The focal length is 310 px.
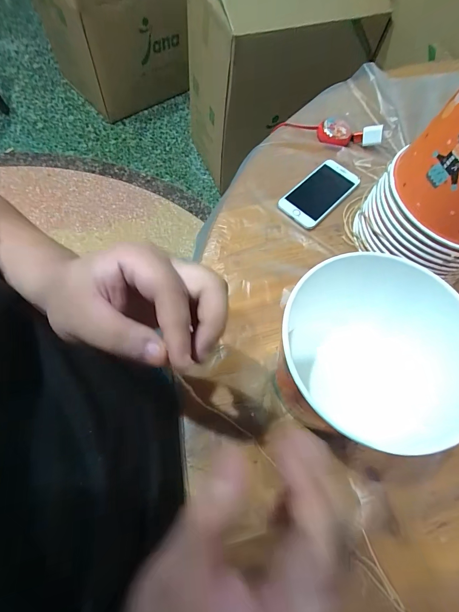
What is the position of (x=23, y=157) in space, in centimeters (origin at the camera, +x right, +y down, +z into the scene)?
(-95.3, -69.0, 144.4)

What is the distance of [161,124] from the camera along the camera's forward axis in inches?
64.16

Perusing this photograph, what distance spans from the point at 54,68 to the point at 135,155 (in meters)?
0.772

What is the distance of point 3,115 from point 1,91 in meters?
0.216

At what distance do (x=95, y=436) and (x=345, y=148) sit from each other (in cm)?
53.6

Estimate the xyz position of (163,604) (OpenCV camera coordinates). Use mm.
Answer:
(-30, 139, 144)

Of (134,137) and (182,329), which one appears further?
(134,137)

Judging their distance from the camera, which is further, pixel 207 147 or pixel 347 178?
pixel 207 147

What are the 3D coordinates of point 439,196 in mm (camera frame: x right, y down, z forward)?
(209, -109, 312)

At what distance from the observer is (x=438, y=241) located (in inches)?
13.29

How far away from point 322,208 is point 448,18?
1.078 meters

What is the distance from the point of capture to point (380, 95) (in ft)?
1.837

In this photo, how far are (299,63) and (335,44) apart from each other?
0.191 metres

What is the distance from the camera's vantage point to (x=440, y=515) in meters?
0.316

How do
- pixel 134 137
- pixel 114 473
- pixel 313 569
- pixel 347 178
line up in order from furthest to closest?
pixel 134 137 → pixel 347 178 → pixel 114 473 → pixel 313 569

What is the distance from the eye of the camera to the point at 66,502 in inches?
9.15

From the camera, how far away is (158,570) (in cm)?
15.2

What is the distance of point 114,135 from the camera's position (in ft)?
5.135

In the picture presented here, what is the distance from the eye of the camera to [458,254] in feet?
1.116

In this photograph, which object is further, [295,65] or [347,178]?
[295,65]

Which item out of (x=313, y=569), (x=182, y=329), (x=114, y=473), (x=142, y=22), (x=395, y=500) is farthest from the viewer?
(x=142, y=22)

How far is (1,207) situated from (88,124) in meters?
1.557

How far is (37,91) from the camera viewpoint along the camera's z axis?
1.634 m
